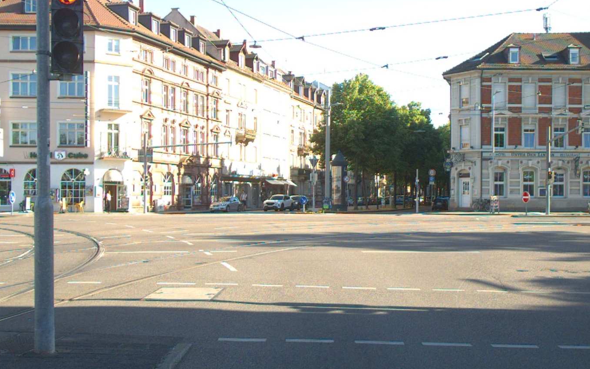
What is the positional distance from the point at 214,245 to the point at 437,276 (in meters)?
7.52

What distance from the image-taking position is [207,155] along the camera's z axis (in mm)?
73947

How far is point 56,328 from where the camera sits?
20.7 ft

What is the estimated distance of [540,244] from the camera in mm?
18613

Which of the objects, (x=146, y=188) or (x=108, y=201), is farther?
(x=146, y=188)

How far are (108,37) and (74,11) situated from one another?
54975 mm

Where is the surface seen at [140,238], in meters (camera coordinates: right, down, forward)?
(-4.44, 1.50, 20.51)

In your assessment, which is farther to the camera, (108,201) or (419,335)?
(108,201)

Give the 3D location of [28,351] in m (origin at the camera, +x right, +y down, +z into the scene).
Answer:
(-2.35, 1.41, 6.32)

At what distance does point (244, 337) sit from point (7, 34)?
5766cm

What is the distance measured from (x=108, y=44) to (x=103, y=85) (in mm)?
3288

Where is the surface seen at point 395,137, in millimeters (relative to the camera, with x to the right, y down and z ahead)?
(9928, -4448, 69095)

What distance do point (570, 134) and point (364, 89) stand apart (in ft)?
68.0

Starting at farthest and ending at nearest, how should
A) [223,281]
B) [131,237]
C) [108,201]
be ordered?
[108,201] → [131,237] → [223,281]

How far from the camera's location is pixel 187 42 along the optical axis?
239ft

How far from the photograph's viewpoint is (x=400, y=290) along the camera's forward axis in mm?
10544

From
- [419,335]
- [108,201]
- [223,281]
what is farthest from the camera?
[108,201]

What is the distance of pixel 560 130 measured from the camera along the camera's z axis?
188 ft

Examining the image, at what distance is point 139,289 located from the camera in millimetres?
10271

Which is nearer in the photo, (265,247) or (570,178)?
(265,247)

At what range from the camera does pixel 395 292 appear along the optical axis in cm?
1023

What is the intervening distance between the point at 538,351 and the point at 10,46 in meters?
59.0

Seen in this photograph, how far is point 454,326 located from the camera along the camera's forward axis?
25.4 feet
